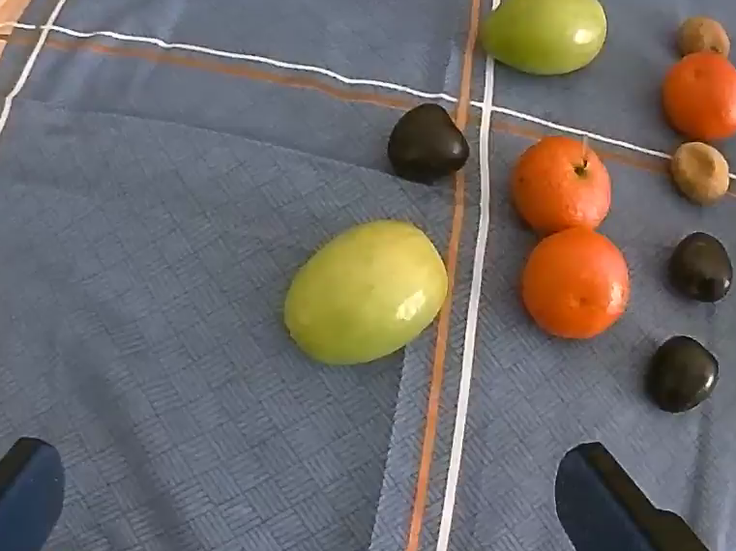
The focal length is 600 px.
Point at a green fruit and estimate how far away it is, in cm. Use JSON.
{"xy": [371, 288], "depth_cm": 16.2}
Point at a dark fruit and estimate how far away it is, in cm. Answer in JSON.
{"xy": [683, 371], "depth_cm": 16.7}
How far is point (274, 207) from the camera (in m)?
0.205
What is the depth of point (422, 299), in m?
0.165
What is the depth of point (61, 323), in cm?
19.3
